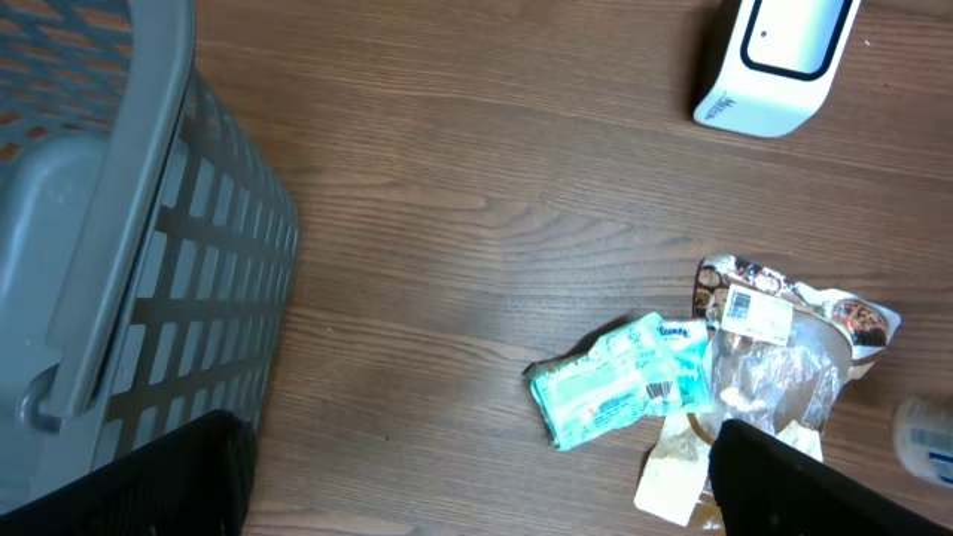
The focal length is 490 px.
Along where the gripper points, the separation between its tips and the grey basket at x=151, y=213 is 7.8 cm.
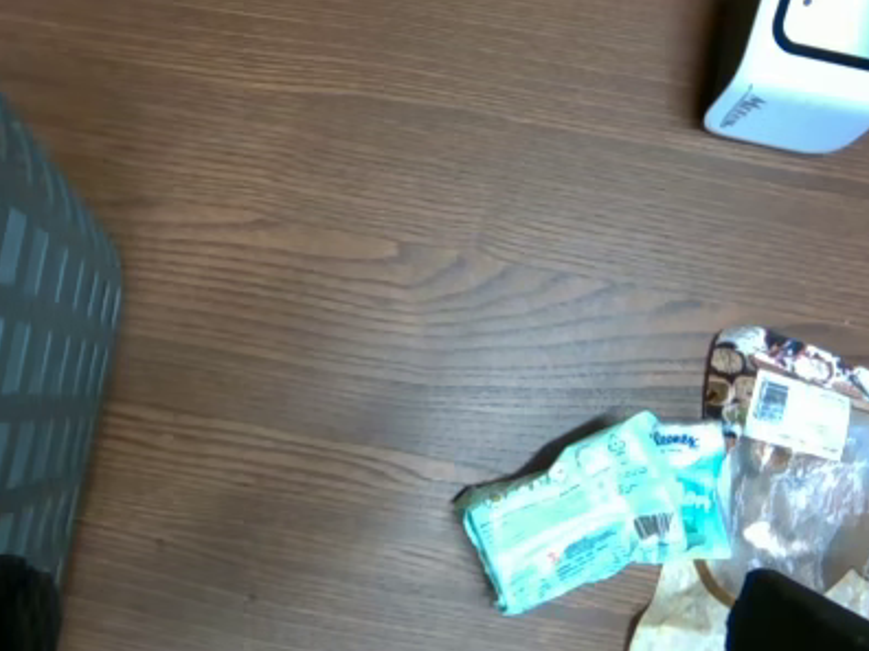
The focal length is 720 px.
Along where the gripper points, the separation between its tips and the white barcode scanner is 34.7 cm.
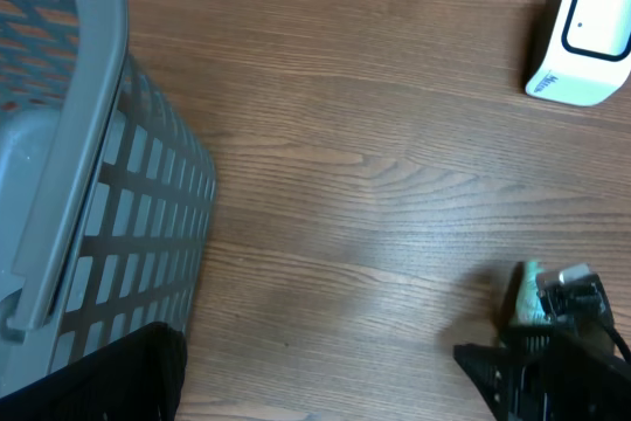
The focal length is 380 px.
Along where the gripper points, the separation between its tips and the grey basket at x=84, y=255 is 7.6 cm.
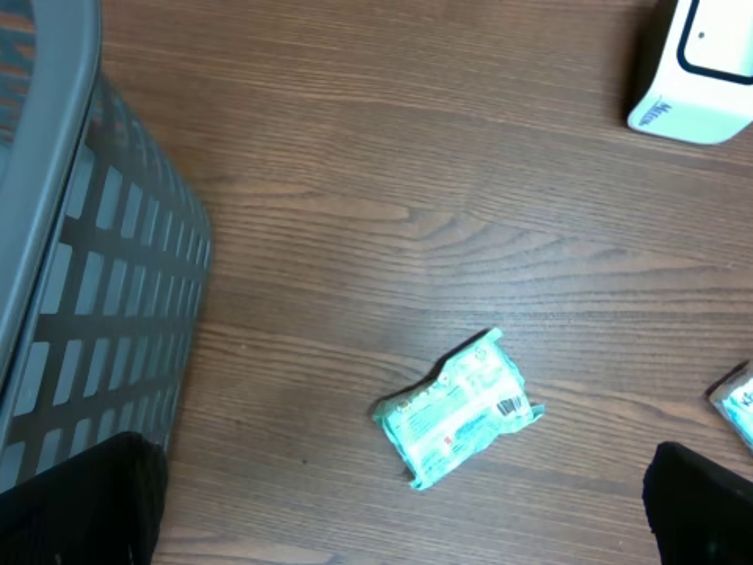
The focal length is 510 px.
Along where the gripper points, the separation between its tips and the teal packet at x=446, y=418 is 23.0 cm.
